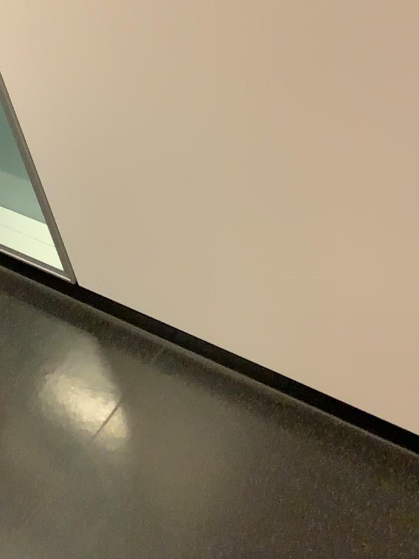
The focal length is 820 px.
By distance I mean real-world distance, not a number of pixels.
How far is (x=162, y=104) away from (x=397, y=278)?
14.5 inches

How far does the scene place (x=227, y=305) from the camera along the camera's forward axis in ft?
4.26

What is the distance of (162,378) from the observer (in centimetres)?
148

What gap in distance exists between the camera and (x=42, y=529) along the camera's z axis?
51.7 inches

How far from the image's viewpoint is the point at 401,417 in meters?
1.25

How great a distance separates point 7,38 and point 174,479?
0.74 m

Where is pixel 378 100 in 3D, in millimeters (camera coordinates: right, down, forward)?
(174, -185, 845)

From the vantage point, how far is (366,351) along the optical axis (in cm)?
117

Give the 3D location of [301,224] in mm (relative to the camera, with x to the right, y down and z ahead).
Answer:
(118, -71, 1055)

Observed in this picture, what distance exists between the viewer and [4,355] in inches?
61.6

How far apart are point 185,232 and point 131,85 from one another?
26cm

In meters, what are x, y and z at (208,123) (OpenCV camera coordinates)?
(0.00, -0.20, 1.02)

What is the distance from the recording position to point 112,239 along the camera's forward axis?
1.35 meters

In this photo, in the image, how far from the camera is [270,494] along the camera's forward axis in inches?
51.6

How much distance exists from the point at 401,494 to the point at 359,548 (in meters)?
0.11

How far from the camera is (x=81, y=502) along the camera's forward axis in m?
1.34

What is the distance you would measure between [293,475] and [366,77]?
71 cm
